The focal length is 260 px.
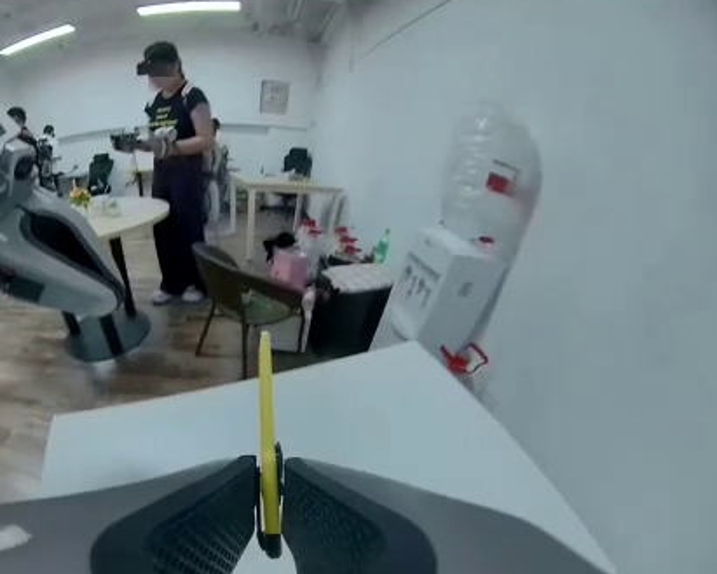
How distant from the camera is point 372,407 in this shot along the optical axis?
35.5 centimetres

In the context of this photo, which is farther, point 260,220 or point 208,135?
point 260,220

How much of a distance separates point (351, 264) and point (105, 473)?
60.62 inches

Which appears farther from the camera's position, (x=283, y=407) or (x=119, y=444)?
(x=283, y=407)

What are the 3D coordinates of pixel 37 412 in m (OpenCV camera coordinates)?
(-1.475, 0.550, 0.552)

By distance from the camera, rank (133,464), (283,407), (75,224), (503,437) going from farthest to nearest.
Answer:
(503,437)
(283,407)
(133,464)
(75,224)

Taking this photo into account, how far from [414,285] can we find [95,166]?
17.773 feet

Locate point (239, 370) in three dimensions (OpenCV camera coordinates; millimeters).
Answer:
(-613, 438, 1242)

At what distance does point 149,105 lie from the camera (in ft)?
3.505

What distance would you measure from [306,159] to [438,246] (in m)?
4.076

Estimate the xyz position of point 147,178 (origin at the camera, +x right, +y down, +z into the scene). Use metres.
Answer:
(-3.515, -2.107, 3.611)

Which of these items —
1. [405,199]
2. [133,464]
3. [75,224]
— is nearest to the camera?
[75,224]

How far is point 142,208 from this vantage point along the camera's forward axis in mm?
1048

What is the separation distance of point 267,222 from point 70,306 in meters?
4.003

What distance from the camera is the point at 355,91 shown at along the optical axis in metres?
2.620

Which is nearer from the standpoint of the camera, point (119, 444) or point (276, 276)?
point (119, 444)

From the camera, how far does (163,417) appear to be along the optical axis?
0.227 meters

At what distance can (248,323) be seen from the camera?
1.057 m

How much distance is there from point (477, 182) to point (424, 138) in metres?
0.847

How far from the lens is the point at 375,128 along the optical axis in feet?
7.282

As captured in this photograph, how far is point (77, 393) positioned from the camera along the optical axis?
746 millimetres

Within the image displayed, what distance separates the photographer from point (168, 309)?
1524 mm

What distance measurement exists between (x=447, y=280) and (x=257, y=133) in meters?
4.487
